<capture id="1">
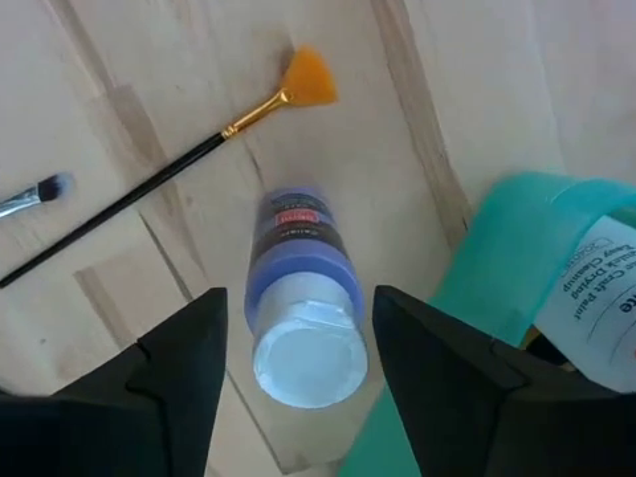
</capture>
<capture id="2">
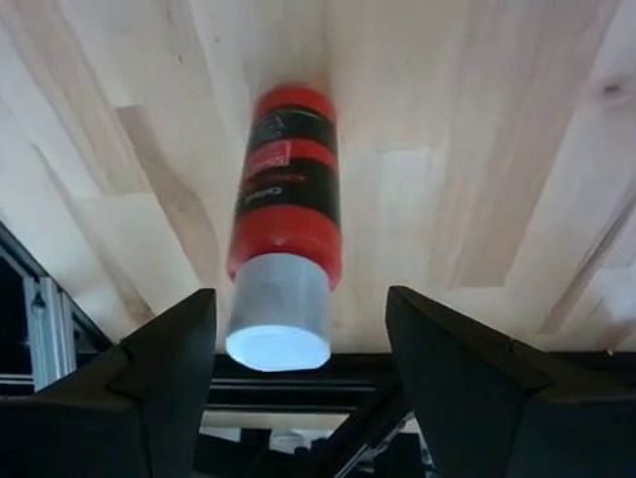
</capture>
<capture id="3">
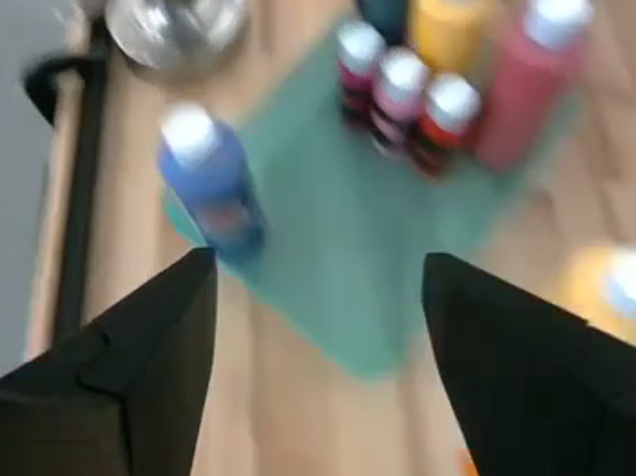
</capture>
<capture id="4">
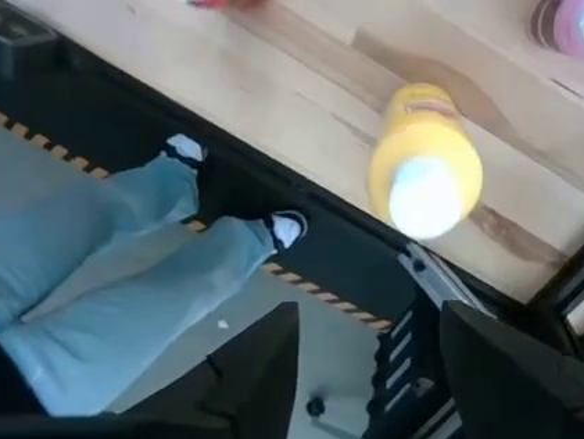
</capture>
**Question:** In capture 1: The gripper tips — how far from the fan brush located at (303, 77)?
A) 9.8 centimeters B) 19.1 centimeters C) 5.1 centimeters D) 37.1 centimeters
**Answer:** A

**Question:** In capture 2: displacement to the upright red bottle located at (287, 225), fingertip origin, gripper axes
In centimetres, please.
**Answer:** left by 0.6 centimeters, up by 1.6 centimeters and forward by 1.9 centimeters

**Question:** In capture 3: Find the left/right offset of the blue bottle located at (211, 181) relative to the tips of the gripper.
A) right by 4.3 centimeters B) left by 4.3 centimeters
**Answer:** B

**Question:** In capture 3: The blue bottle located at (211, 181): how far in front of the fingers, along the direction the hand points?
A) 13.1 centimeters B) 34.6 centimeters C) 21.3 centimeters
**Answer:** C

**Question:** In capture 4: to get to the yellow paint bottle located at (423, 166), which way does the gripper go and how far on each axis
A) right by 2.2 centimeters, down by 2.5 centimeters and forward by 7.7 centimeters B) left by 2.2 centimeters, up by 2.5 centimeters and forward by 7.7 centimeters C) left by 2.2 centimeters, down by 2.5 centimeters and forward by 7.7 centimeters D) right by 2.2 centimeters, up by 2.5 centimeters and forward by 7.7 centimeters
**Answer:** D

